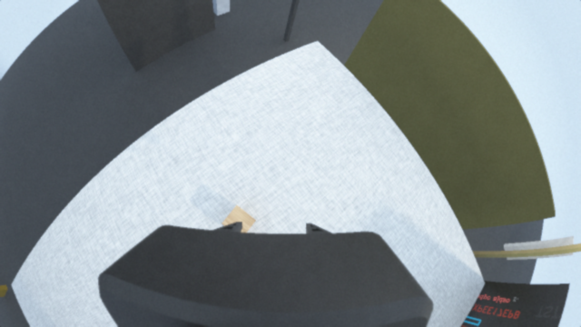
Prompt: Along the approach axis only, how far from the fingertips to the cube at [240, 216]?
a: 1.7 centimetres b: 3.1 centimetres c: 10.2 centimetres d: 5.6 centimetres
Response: d

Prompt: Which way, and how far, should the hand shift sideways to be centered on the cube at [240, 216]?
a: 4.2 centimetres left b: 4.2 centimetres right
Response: a

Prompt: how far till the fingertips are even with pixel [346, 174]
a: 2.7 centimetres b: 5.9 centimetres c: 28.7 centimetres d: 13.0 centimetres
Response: d

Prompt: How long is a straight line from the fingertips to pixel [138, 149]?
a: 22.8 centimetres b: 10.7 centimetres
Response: a

